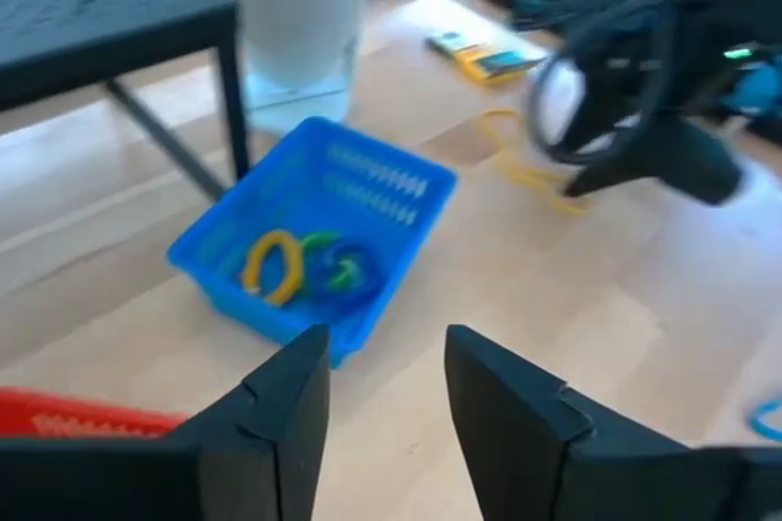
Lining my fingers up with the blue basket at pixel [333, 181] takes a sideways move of 0.7 inches to the left.
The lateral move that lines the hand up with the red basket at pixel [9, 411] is 5.9 inches to the left.
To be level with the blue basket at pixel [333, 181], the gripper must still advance 10.0 inches.
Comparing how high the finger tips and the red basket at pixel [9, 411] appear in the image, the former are higher.
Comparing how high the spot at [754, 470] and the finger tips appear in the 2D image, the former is lower.
